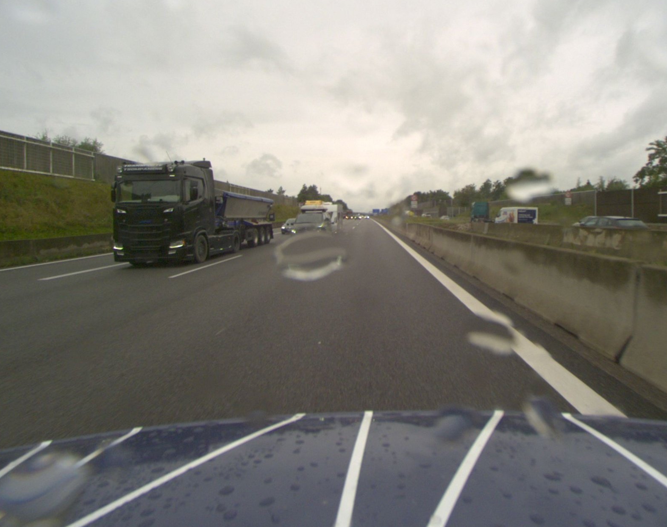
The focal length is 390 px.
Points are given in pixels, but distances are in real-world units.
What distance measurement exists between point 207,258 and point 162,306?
281 inches

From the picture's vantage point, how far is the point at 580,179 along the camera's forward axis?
203 ft

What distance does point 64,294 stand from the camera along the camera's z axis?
1004cm

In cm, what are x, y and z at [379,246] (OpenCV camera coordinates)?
(254, -95, 2003)

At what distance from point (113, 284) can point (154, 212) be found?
3011mm

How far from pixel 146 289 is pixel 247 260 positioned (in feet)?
18.7

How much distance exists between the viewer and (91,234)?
957 inches

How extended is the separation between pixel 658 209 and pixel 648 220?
5.00 feet

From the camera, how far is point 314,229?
21.1 metres

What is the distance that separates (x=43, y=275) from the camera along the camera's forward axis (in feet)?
44.9

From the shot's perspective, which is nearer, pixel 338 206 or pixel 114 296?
pixel 114 296

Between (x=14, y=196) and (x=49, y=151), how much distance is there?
8403 mm

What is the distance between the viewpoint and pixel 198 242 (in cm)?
1409

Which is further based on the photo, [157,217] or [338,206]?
[338,206]

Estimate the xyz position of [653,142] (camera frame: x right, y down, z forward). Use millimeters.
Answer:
(39413, -14706, 42328)

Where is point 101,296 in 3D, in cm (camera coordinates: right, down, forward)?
(-524, 69, 962)

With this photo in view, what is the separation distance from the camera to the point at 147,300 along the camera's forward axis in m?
8.78

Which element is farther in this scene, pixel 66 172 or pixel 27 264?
pixel 66 172

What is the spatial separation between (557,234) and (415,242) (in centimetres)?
708

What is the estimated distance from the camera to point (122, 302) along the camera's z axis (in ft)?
28.9

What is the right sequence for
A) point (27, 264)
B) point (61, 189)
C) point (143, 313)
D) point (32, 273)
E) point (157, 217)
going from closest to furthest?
point (143, 313) → point (157, 217) → point (32, 273) → point (27, 264) → point (61, 189)

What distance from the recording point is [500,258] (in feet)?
23.9

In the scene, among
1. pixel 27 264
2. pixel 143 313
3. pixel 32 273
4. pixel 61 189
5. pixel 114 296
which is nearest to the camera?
pixel 143 313
